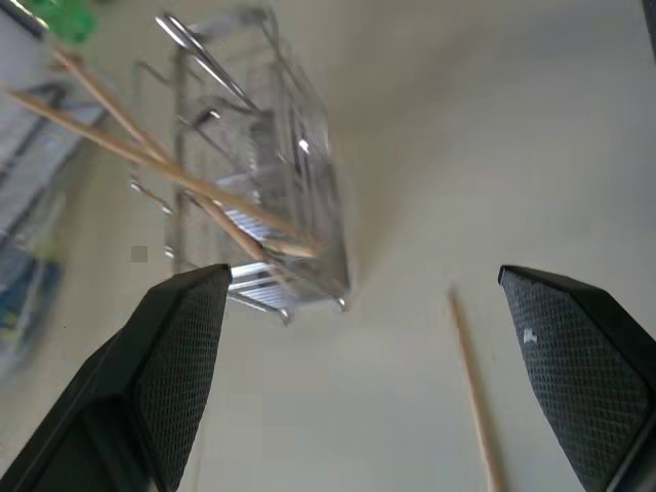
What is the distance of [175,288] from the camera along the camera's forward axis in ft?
0.253

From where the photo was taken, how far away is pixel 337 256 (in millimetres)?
362

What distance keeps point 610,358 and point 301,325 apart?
30.6 centimetres

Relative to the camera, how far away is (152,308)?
7.0 cm

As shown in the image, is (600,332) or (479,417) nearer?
(600,332)

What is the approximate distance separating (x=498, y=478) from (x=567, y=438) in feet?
0.778

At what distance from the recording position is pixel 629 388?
60 mm

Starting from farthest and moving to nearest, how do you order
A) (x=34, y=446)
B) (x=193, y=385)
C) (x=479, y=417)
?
(x=479, y=417) → (x=193, y=385) → (x=34, y=446)

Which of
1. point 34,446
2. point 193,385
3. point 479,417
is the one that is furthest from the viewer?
point 479,417

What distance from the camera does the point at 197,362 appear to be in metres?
0.078

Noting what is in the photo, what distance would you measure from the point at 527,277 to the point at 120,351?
0.265 feet

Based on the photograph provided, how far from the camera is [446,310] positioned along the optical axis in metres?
0.322

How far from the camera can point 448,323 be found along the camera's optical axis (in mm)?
318

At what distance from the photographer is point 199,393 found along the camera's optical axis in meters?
0.079

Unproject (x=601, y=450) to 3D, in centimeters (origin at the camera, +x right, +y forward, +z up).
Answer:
(4.5, 6.6, -3.4)

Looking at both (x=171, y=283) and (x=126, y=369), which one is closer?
(x=126, y=369)

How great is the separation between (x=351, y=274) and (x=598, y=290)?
28.6 centimetres

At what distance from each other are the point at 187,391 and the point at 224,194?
0.188 metres

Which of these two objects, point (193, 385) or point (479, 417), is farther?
point (479, 417)

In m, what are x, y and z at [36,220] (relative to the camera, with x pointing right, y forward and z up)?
(-0.334, 0.463, 0.031)

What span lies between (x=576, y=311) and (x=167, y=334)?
0.071m

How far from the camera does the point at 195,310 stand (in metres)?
0.078

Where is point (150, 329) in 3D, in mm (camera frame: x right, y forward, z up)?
(-28, 65, -13)
